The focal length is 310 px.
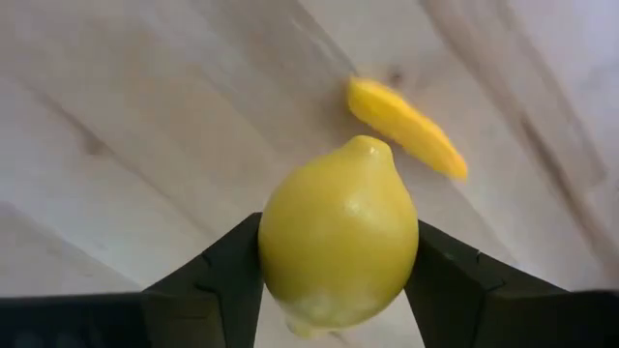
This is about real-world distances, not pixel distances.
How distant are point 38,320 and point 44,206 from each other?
11.9 cm

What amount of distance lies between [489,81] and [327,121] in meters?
0.069

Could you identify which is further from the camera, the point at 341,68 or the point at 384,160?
the point at 341,68

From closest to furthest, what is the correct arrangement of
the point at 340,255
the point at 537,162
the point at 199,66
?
the point at 340,255, the point at 199,66, the point at 537,162

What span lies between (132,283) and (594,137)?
223 millimetres

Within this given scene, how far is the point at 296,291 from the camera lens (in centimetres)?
7.7

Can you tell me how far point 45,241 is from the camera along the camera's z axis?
13.1 centimetres

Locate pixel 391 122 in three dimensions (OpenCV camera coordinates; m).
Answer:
(0.031, -0.018, 0.117)

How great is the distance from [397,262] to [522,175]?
0.347 feet

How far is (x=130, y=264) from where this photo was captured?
0.140 meters

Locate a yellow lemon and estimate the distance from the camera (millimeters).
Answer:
(338, 232), 73 millimeters

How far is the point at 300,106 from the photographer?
123 millimetres

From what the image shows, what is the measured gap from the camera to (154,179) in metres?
0.127

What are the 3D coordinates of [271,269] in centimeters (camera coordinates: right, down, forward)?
(-0.9, 2.5, 8.0)

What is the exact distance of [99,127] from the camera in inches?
4.60

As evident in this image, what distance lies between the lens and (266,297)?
15.3 centimetres

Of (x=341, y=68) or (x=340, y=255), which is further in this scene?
(x=341, y=68)

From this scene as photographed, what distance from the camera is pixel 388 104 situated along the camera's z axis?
11.3 cm
